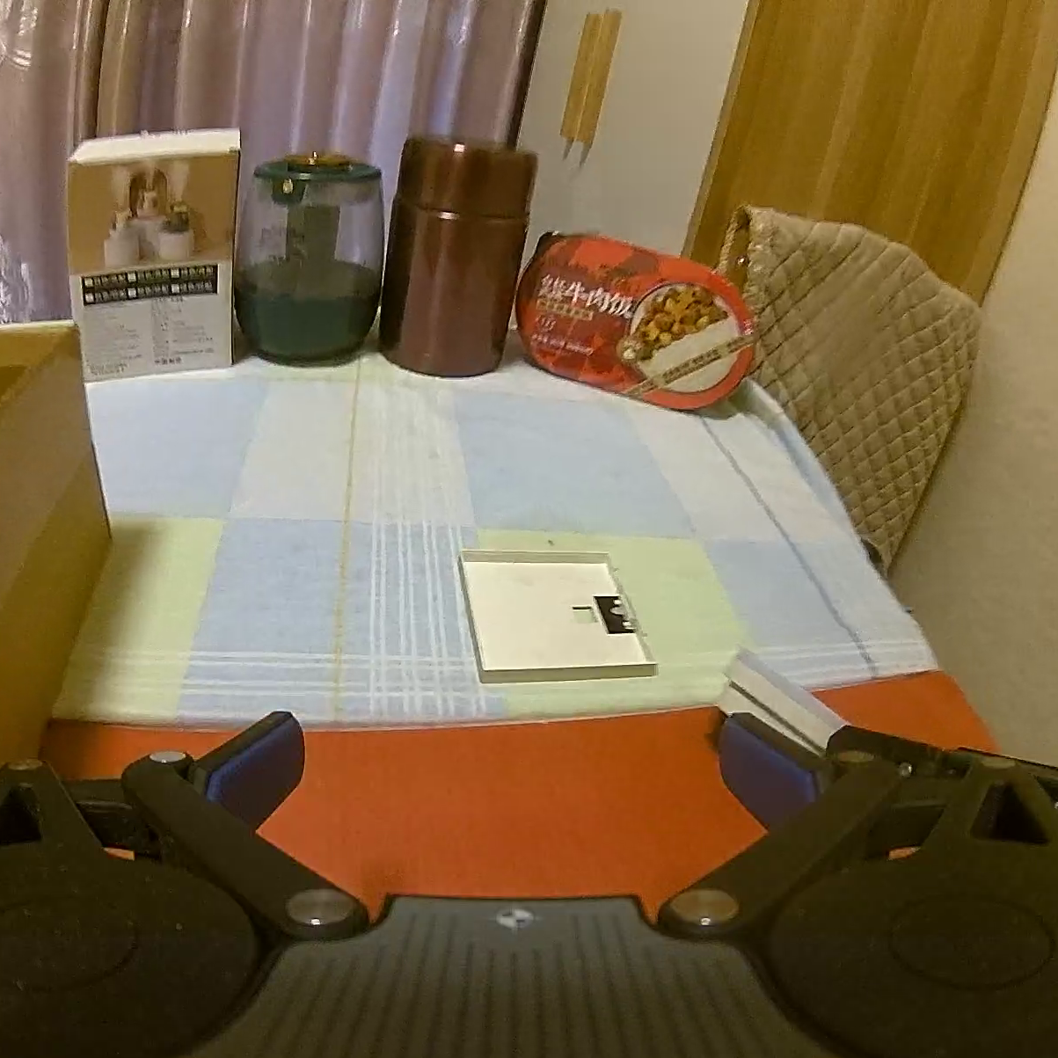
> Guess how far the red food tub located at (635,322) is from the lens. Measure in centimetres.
52.6
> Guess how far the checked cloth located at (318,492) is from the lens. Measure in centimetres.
37.9
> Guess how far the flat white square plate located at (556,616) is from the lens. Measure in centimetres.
33.7
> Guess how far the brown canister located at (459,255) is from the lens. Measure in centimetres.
46.9
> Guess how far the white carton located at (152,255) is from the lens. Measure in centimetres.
39.0
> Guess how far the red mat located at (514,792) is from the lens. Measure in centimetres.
25.6
